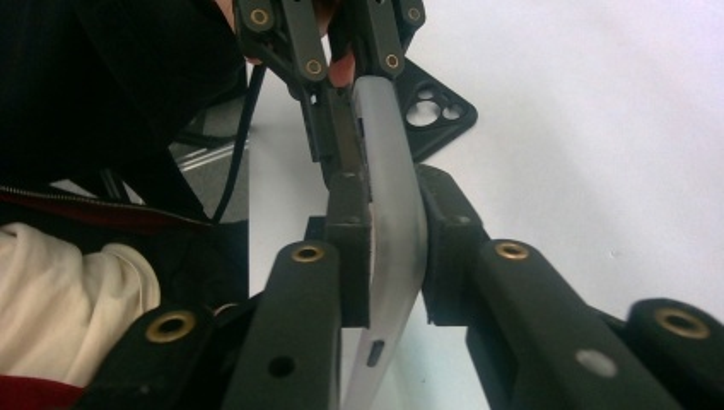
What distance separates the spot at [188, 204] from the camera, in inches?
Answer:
18.6
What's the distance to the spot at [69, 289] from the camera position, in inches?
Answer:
11.1
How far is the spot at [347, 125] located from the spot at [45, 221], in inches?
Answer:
13.4
